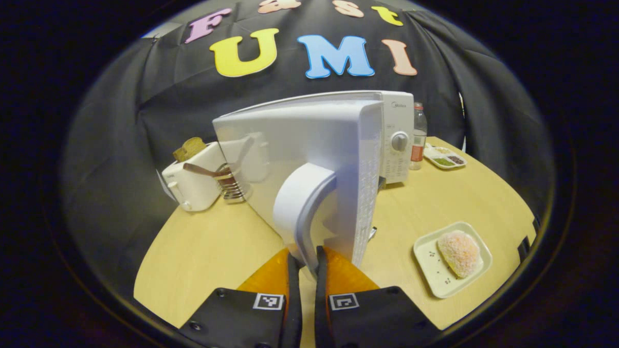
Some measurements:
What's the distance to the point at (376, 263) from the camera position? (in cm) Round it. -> 22 cm
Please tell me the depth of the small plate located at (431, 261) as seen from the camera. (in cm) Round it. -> 18 cm
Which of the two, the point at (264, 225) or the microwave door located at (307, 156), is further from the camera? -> the point at (264, 225)
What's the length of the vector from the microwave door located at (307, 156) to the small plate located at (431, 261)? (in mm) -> 287 mm
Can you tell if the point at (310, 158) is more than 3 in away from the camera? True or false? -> true
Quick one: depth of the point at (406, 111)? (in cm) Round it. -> 28 cm
